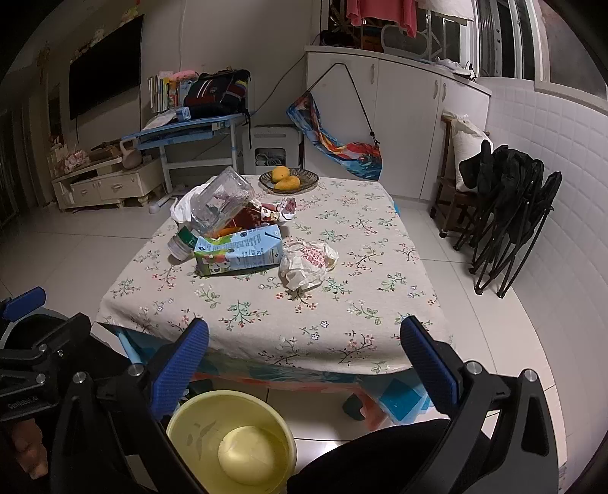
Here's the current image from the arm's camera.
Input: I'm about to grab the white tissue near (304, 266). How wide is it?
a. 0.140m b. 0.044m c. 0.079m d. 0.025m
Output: c.
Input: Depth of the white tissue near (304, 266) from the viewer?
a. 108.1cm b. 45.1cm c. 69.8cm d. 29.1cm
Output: d.
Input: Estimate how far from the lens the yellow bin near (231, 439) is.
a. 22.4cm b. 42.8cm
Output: b.
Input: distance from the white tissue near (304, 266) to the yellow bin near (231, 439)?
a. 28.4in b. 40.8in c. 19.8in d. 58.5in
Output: c.
